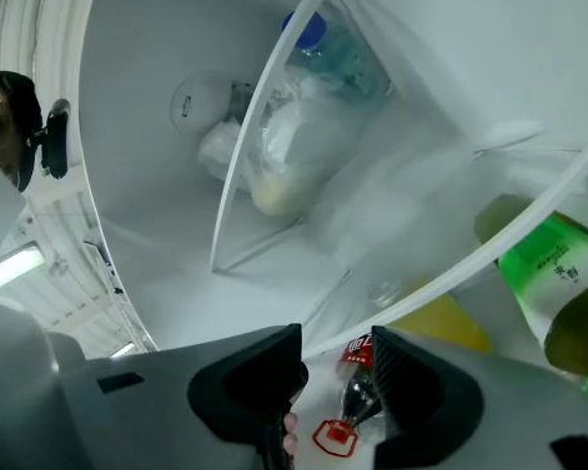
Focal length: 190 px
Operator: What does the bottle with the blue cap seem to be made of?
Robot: Clear plastic
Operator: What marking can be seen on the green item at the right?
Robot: It has dark printed characters on its green and pale surface.
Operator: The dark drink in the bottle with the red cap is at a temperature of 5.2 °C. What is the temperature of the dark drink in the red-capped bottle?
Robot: 5.2 °C
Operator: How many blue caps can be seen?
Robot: One
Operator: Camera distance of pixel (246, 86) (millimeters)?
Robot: Estimated at 311 millimeters.
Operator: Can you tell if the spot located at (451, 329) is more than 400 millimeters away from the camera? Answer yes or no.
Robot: no
